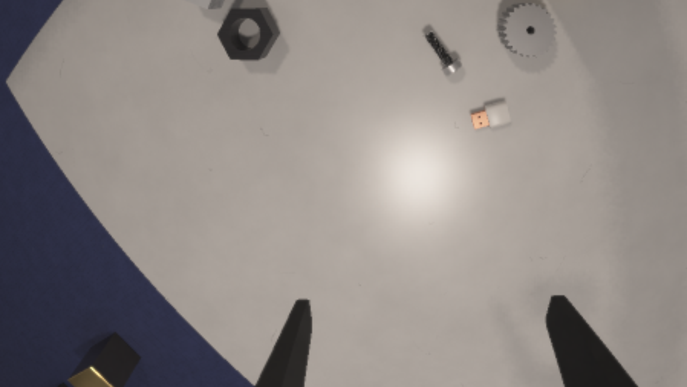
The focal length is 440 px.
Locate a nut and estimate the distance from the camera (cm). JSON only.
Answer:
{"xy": [233, 32], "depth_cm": 30.9}

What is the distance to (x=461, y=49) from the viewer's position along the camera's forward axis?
305mm

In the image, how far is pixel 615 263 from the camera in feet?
1.190

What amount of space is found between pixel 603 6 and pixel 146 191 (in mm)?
429

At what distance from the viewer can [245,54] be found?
307 millimetres

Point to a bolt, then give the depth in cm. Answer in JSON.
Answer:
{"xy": [442, 54], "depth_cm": 29.9}

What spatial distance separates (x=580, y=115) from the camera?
1.023 feet

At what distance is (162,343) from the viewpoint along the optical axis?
168.5cm

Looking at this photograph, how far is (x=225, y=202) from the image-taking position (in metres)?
0.384

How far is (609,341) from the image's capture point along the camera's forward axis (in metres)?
0.403

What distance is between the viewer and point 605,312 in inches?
15.26

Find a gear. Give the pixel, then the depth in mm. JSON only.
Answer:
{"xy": [517, 29], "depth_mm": 272}

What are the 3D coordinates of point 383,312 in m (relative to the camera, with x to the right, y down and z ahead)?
(0.037, 0.116, 0.414)

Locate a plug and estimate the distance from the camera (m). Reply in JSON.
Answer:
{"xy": [491, 115], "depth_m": 0.315}

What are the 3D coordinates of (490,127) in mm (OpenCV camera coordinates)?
(113, -51, 320)

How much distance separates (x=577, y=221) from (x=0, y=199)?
206.7cm
